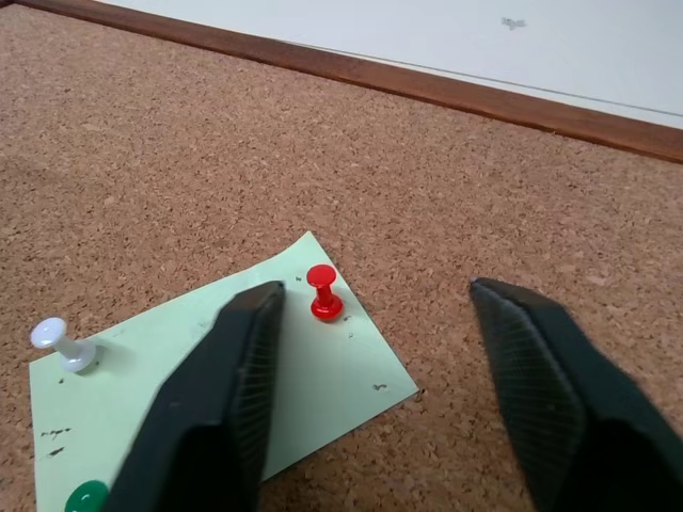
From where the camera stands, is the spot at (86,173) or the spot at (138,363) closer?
The spot at (138,363).
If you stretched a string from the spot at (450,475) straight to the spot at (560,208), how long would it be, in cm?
8.5 centimetres.
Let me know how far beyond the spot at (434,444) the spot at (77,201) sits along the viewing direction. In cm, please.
4.8 centimetres.
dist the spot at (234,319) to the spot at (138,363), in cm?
3.0 centimetres.
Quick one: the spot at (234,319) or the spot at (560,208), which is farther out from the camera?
The spot at (560,208).
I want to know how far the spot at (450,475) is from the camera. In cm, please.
8.1 centimetres.
